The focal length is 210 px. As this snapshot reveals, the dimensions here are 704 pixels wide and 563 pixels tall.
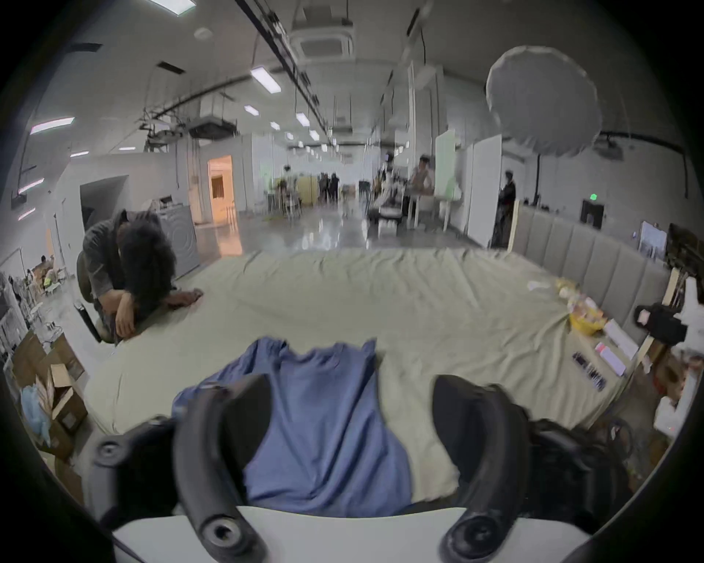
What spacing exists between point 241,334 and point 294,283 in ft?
1.05

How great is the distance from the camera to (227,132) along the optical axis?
15.878 ft

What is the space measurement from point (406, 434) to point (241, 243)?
396.0 cm

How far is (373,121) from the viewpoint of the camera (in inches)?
236.93

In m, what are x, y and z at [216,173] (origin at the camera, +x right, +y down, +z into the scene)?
(-4.714, -3.767, 5.613)

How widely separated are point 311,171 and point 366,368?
760.0 cm

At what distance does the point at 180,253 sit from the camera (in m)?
1.90

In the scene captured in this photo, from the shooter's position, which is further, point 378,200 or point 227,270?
point 378,200

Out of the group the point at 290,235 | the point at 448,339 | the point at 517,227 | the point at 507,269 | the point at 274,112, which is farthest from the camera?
the point at 274,112

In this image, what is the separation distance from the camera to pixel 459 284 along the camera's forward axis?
30.38 inches

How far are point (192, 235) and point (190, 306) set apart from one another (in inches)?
82.81

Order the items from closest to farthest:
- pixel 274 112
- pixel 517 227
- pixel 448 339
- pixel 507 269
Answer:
1. pixel 448 339
2. pixel 507 269
3. pixel 517 227
4. pixel 274 112

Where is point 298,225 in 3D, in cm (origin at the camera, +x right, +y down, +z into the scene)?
(-121.2, -127.2, 446.4)

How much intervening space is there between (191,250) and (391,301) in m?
2.60

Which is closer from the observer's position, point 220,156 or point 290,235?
point 290,235

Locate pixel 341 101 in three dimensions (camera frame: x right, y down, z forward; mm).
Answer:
(-379, -6465, 5632)

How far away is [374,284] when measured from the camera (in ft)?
2.55

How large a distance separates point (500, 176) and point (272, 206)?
6.20 metres

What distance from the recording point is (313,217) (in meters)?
5.21

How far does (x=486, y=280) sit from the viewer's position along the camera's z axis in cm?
80.2

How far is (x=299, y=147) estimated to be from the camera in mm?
6228

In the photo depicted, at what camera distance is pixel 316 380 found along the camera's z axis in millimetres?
375

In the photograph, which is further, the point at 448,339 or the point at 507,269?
the point at 507,269
